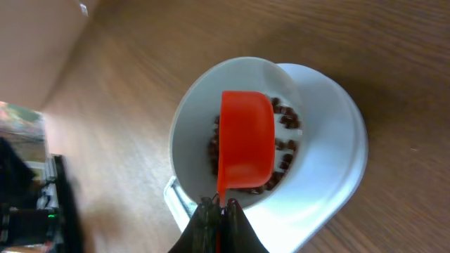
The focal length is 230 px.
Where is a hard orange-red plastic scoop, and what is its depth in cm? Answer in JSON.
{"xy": [247, 124], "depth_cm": 10.8}
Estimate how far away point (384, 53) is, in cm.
20.1
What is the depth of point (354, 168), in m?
0.167
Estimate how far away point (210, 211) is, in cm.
7.8
